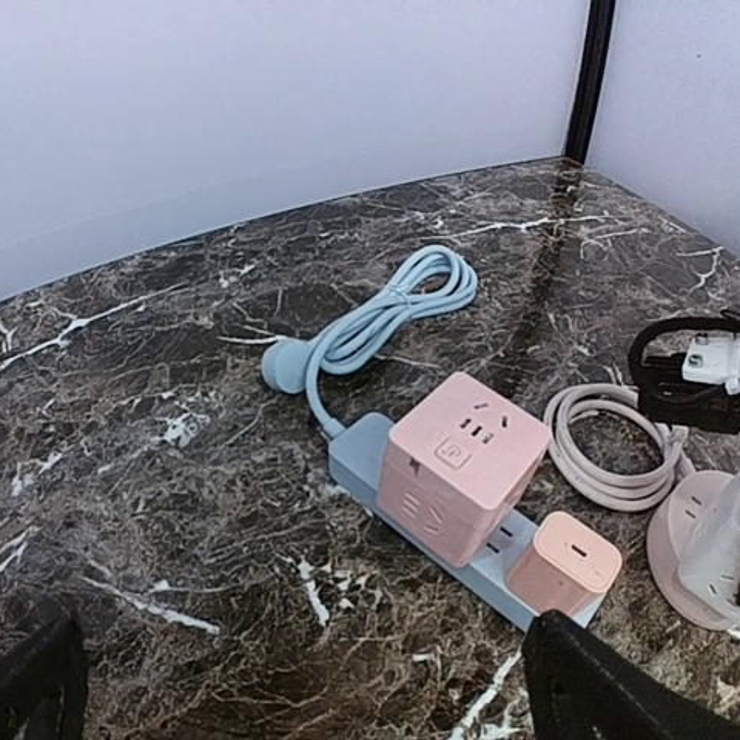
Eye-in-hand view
Q: Starting at the small pink adapter at [563, 563] and applying the offset to the blue power strip at [355, 457] twice, on which side of the blue power strip at [355, 457] do you land, right or left?
A: left
Q: If you sort the blue power strip at [355, 457] and the small pink adapter at [563, 563] by negative x ascending, which is at index 0, the blue power strip at [355, 457] or the small pink adapter at [563, 563]?
A: the small pink adapter
